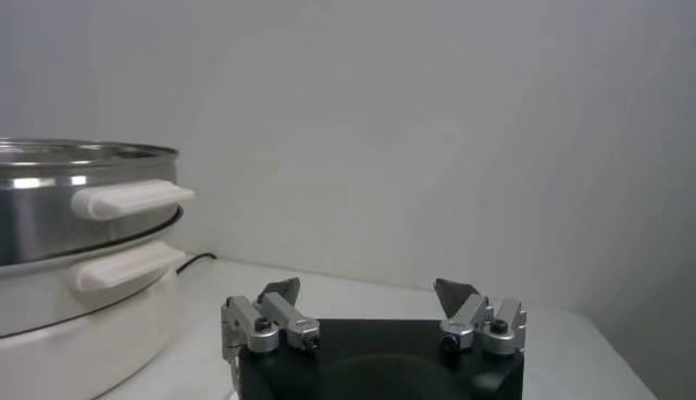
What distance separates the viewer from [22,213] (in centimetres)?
25.2

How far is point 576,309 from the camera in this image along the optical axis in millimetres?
563

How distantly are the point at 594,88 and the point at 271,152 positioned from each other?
0.498 metres

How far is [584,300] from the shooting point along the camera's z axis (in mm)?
557

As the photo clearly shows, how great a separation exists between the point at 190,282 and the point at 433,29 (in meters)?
0.544

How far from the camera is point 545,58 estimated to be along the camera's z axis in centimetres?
49.5

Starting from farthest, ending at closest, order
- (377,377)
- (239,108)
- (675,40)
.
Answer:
(239,108) > (675,40) > (377,377)

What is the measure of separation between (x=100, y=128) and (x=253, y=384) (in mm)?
757

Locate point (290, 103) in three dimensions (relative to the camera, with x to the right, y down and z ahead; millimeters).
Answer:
(-102, -162, 591)

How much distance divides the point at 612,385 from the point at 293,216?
0.494 meters

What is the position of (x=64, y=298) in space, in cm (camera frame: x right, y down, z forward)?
(-23.0, 7.7, 28.2)

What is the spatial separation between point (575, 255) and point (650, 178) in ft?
0.482

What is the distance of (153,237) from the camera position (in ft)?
1.133

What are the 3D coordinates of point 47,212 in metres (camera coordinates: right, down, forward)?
(-0.227, 0.008, 0.262)

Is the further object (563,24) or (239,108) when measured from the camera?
(239,108)

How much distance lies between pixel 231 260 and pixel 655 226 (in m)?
0.695

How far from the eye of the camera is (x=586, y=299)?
0.556 metres

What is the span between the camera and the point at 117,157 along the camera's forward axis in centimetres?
46.9

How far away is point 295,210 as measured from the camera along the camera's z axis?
62.7 cm

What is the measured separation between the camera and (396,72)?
0.542 m

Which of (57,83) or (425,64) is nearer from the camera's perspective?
(425,64)

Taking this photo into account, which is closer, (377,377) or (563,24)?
(377,377)

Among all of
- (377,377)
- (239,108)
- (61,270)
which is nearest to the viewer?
(377,377)
